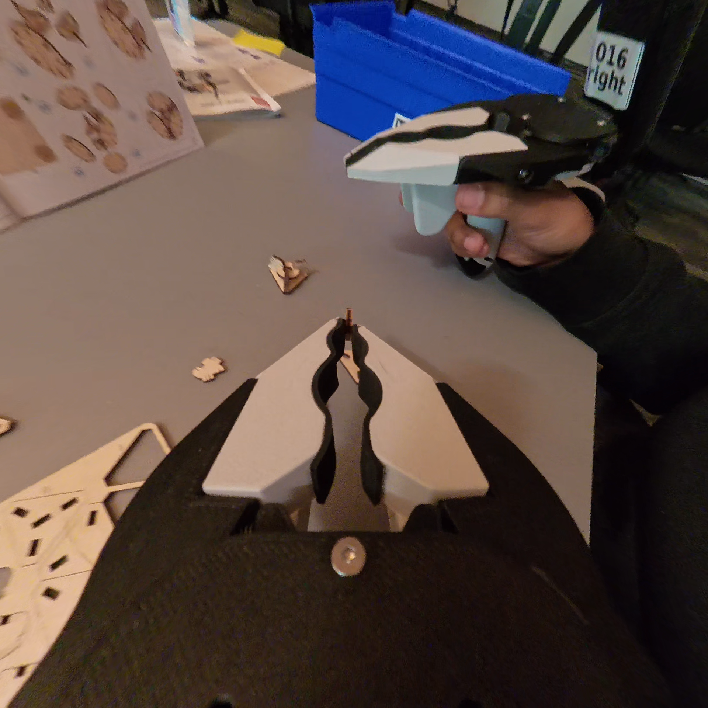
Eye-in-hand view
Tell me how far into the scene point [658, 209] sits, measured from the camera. 2.327 m.
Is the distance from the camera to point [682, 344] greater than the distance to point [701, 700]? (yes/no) Yes.
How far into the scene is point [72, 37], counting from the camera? 0.218 m.
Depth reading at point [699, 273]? 1.889 m.
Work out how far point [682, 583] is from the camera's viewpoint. 0.151 m.
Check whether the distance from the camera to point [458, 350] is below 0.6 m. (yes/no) Yes.
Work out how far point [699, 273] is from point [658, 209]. 0.783 m.
